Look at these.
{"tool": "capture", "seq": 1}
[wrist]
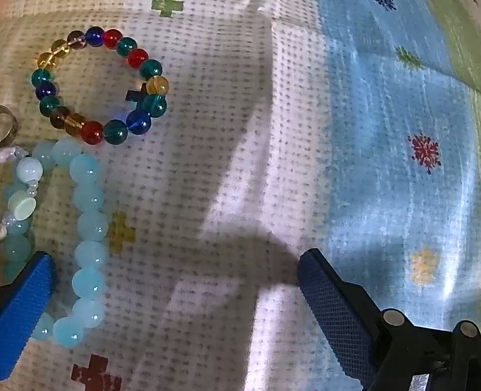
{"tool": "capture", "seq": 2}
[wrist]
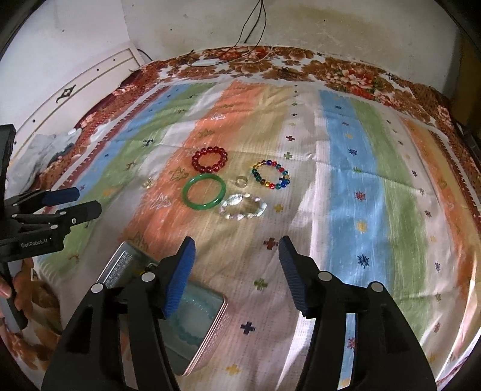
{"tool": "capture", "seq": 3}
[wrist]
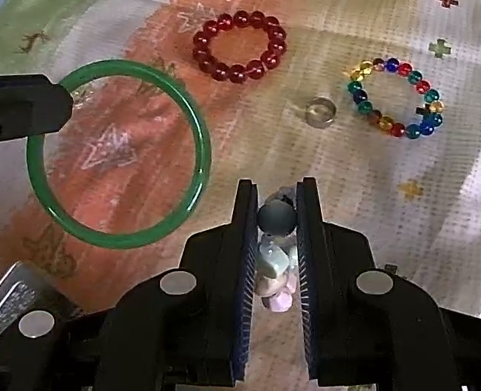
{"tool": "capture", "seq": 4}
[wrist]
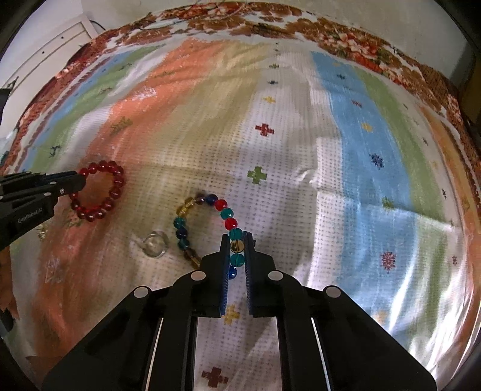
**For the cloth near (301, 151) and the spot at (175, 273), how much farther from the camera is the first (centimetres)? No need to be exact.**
5 centimeters

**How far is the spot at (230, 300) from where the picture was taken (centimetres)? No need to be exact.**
12 centimeters

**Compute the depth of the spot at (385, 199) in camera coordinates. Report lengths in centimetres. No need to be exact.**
15 centimeters

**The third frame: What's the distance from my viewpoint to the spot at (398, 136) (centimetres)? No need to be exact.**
27 centimeters

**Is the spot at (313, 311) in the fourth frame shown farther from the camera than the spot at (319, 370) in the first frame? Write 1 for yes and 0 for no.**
0

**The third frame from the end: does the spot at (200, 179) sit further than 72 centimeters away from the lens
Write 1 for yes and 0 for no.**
0

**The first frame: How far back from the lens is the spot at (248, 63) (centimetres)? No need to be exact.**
13 centimeters

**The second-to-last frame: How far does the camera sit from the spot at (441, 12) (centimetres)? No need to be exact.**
31 centimeters

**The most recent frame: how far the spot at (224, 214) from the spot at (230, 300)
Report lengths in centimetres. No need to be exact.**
6 centimeters

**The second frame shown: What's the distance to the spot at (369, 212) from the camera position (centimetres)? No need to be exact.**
25 centimeters

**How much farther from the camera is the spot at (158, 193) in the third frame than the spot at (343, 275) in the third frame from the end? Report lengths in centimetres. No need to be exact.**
8 centimeters

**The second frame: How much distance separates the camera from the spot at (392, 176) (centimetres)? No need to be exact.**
29 centimeters

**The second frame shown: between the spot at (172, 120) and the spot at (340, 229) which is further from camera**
the spot at (172, 120)

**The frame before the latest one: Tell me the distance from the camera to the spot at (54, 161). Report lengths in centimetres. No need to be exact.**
30 centimeters

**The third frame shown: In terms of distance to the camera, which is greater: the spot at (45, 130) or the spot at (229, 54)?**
the spot at (229, 54)

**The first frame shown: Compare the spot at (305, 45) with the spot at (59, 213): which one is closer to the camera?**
the spot at (59, 213)

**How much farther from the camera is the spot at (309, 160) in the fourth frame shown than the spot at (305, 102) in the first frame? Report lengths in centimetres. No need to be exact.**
3 centimeters

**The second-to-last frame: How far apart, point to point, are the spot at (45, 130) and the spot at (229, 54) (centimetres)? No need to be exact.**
20 centimeters

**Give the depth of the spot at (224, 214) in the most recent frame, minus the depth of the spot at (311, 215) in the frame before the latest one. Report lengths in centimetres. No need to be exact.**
3 centimeters

